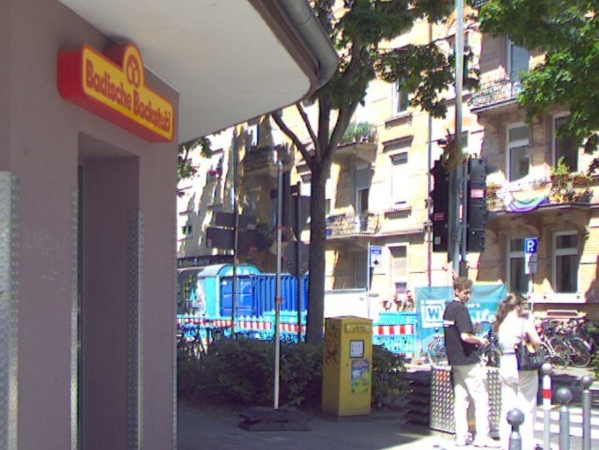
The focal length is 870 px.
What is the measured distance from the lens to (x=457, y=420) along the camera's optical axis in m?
9.57

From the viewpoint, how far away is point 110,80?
554 centimetres

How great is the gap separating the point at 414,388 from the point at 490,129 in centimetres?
2189

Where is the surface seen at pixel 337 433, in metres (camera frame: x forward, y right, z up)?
(9.46, 0.39, -2.18)

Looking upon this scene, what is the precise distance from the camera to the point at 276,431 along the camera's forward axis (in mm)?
9278

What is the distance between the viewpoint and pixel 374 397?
1227 cm

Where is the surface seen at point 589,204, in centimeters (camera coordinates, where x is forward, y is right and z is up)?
(2733, 850, 51)

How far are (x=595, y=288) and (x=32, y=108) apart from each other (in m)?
25.0

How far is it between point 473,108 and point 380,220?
608 centimetres

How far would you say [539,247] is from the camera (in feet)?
96.6

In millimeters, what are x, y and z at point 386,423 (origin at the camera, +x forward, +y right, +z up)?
(10599, 1029, -2308)

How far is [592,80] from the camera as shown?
1836cm

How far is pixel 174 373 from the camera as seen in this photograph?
12514 millimetres

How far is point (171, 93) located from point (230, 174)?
1543 inches

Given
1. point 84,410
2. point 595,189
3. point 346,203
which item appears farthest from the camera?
point 346,203

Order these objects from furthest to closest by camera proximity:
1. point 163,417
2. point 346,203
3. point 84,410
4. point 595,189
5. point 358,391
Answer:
point 346,203, point 595,189, point 358,391, point 163,417, point 84,410

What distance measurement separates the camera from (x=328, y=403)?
10815mm

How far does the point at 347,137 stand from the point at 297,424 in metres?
26.9

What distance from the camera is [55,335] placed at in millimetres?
5738

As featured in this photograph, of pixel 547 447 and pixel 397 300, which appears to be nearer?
pixel 547 447

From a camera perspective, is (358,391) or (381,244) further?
(381,244)

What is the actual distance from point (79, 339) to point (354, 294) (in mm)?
25507

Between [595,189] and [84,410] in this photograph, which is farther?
[595,189]
